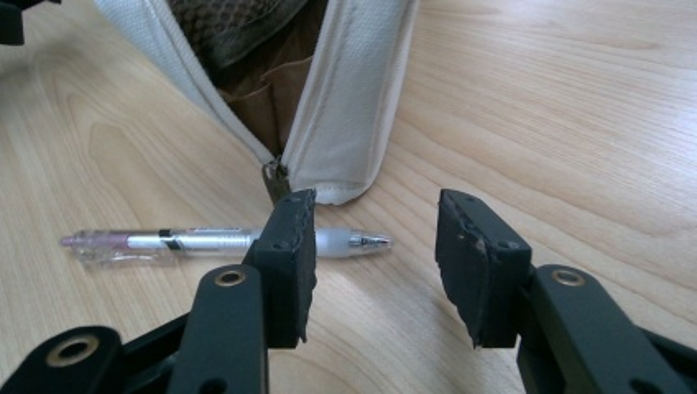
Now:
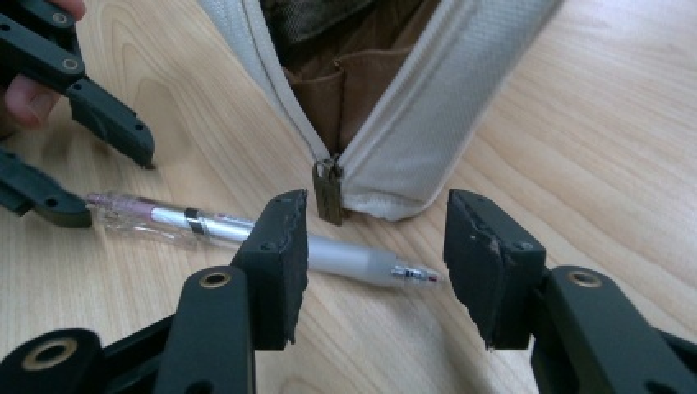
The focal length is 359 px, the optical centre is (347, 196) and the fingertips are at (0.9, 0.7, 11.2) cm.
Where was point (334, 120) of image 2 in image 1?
[271, 127]
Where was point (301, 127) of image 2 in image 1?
[243, 137]
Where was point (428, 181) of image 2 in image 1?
[358, 163]
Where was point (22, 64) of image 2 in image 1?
out of view
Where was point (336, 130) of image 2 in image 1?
[275, 135]
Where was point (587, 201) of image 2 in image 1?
[499, 158]
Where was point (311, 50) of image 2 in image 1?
[241, 71]
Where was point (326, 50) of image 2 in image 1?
[255, 69]
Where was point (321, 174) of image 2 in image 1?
[270, 176]
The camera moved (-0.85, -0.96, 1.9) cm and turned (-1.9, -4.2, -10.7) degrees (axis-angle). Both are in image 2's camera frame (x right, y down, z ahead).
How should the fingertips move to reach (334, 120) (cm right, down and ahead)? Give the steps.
Match in image 1: (271, 127)
Lens distortion: small
With the camera's turn undone = (271, 127) rotated by (1.9, 4.2, 10.7) degrees = (313, 105)
Shift in x = 313 - 334 = -21 px
Pixels from centre = 313 - 347 = -34 px
Depth = (focal length * move right - pixels from centre * move ahead) / shift = (359 * (-0.85) - (-34) * 1.9) / (-21) = (-305.15 - (-64.6)) / (-21) = -240.55 / (-21) = 11.5 cm
Right of the camera = (x - centre x) * depth / focal length = (334 - 347) * 11.5 / 359 = -0.4 cm
Down from the camera = (y - centre y) * depth / focal length = (120 - 196) * 11.5 / 359 = -2.4 cm
Offset = (right, down, depth) - fingertips = (-0.4, -2.4, 11.5) - (0.9, 0.7, 11.2) = (-1.3, -3.1, 0.3) cm
Would closing now pinch that exact spot? no
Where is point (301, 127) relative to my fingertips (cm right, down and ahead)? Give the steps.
Match in image 1: (243, 137)
Lens distortion: small
With the camera's turn undone = (243, 137) rotated by (1.9, 4.2, 10.7) degrees = (284, 110)
Shift in x = 284 - 301 = -17 px
Pixels from centre = 284 - 347 = -63 px
Depth = (focal length * move right - pixels from centre * move ahead) / shift = (359 * (-0.85) - (-63) * 1.9) / (-17) = (-305.15 - (-119.7)) / (-17) = -185.45 / (-17) = 10.9 cm
Right of the camera = (x - centre x) * depth / focal length = (301 - 347) * 10.9 / 359 = -1.4 cm
Down from the camera = (y - centre y) * depth / focal length = (127 - 196) * 10.9 / 359 = -2.1 cm
Offset = (right, down, depth) - fingertips = (-1.4, -2.1, 10.9) - (0.9, 0.7, 11.2) = (-2.3, -2.8, -0.3) cm
Would closing now pinch that exact spot? no
